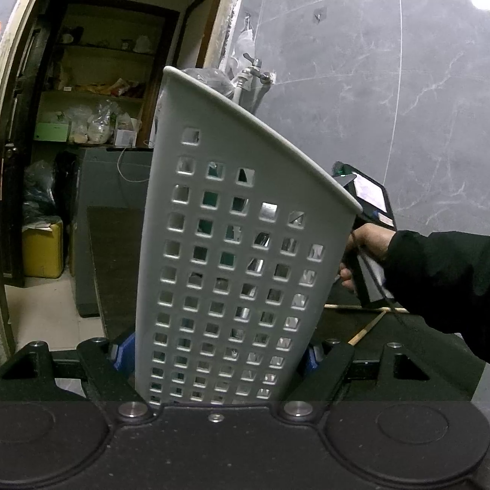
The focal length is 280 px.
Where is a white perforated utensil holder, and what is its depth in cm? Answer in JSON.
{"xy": [247, 227], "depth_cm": 9.0}
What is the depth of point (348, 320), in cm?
33.1
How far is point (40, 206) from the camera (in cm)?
149.7
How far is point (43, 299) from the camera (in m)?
1.411
